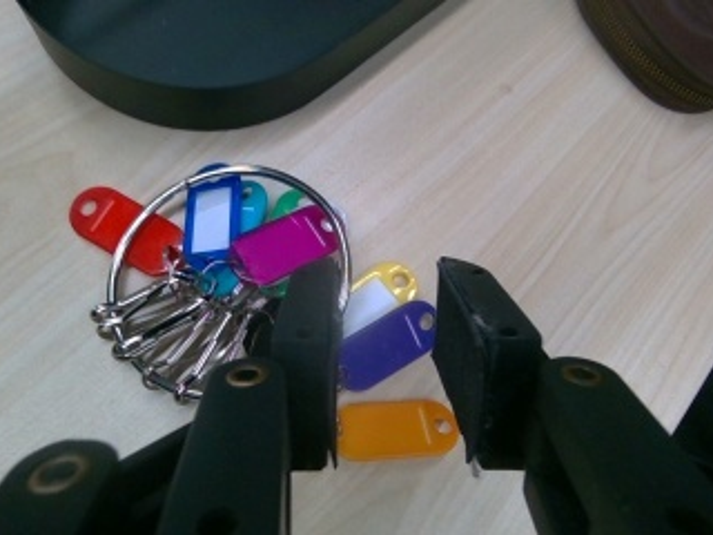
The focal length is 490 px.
### Tell me the distance between the camera and the desk located at [560, 190]. Answer in a sentence.
The desk located at [560, 190] sits about 0.225 meters away.

### Along the viewing direction, how far away is the spot at pixel [549, 47]? Answer in a sentence.
That's 0.248 meters.

### How far is the gathered clips located at [163, 328] from me, looking through this camera? Tell me briefly.
About 0.170 meters from the camera.

### Pick the nearer of the spot at pixel [395, 121] and the spot at pixel [65, 400]. Answer in a sentence.
The spot at pixel [65, 400] is nearer.

### The spot at pixel [395, 121] to the purple tag located at [386, 346], how far? Answer in a sentence.
That's roughly 0.103 meters.

### At what distance from the camera does the purple tag located at [386, 346] appear? Tell me briefly.
Close to 0.180 meters.

### Let me know how far beyond the spot at pixel [370, 513] the spot at pixel [560, 264] sits along the viewing direction. Tell me briefly.
Roughly 0.043 meters.

